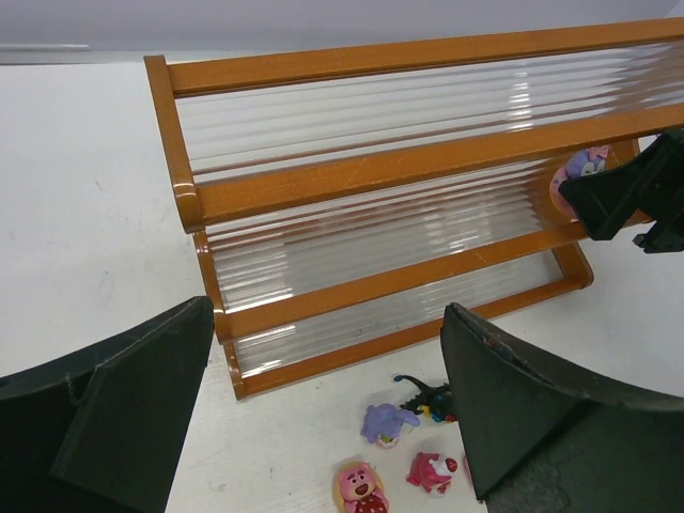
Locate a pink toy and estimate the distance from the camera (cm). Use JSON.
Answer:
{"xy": [361, 486], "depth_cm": 42.1}

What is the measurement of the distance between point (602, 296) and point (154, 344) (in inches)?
25.81

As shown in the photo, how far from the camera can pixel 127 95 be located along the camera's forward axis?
559 mm

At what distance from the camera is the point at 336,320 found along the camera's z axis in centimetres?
51.3

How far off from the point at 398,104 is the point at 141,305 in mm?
359

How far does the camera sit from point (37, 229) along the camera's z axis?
478 millimetres

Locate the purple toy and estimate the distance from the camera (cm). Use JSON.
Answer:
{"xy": [387, 420], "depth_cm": 42.7}

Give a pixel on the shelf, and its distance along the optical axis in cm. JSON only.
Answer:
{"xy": [321, 182], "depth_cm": 24.0}

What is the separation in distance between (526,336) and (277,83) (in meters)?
0.46

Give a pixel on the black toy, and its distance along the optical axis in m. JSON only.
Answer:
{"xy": [428, 398], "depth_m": 0.473}

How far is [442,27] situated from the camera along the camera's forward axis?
0.69 meters

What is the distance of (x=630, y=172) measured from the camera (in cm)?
33.4

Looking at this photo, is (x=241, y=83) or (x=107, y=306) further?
(x=107, y=306)

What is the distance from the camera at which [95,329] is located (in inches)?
17.95

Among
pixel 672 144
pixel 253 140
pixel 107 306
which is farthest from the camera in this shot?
pixel 107 306

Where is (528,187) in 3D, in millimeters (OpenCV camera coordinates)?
(210, -82, 465)

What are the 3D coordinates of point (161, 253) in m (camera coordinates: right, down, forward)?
(-0.211, -0.009, 0.498)

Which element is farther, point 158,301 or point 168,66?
point 158,301

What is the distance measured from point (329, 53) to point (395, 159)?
8.4 cm

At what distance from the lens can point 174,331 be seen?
0.380ft

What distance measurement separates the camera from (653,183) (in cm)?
31.3
